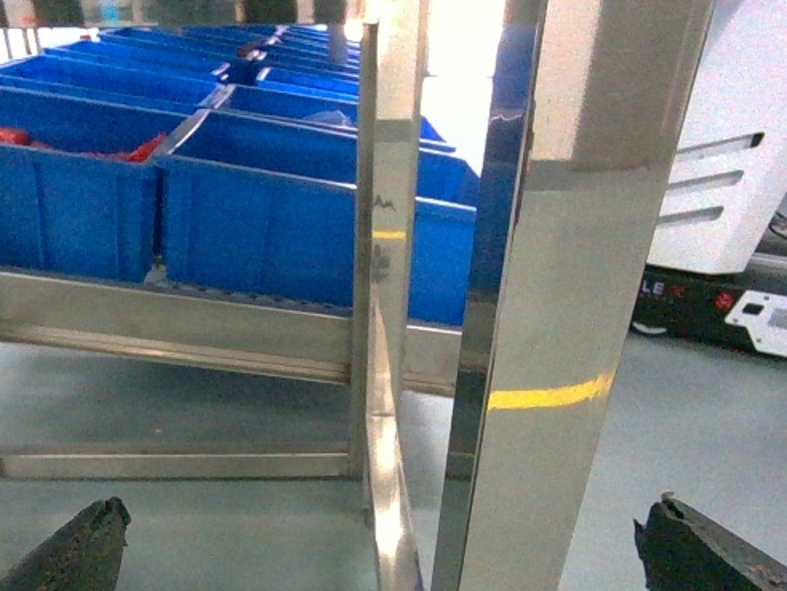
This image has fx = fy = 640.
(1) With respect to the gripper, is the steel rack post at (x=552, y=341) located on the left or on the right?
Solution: right
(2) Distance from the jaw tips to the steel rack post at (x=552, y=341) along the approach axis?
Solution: approx. 8.6 cm
